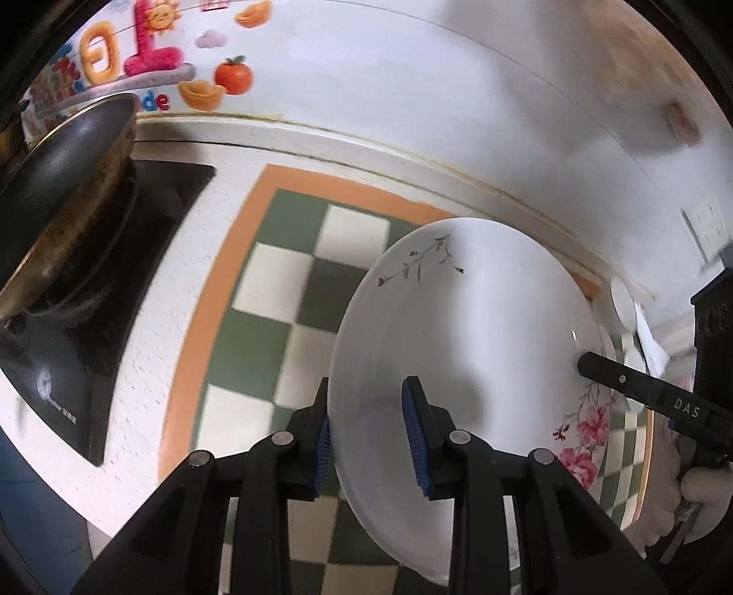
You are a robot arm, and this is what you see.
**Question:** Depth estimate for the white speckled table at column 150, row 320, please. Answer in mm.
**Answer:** roughly 227 mm

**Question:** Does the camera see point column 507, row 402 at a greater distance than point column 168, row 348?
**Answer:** nope

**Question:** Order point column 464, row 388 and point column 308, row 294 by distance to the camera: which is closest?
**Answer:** point column 464, row 388

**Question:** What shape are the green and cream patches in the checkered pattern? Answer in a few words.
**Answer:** Squares

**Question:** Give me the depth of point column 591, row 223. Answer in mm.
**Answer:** roughly 370 mm

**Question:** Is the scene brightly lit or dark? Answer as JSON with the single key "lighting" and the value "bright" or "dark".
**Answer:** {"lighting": "bright"}

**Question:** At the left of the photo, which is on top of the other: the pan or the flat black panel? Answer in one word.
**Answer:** Pan

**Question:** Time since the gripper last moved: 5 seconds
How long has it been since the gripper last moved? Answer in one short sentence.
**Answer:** It has been 5 seconds since the gripper last moved.

